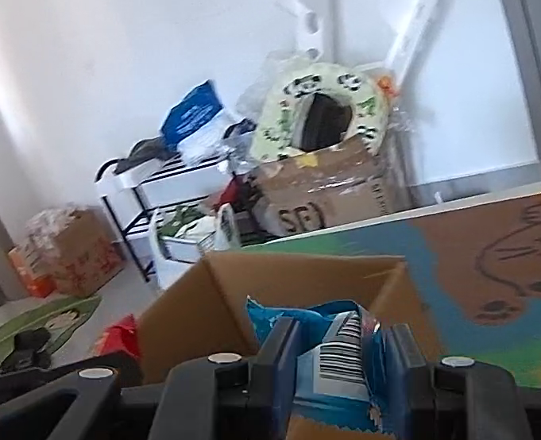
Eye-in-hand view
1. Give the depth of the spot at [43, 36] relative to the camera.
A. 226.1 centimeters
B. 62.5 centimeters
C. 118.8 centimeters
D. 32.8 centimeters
A
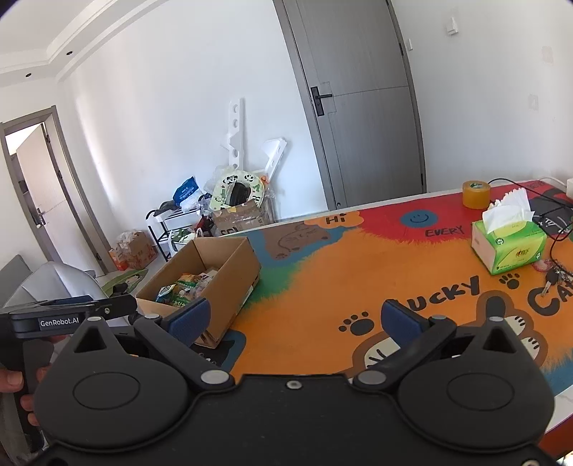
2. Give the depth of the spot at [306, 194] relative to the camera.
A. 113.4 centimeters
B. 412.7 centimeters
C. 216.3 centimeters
C
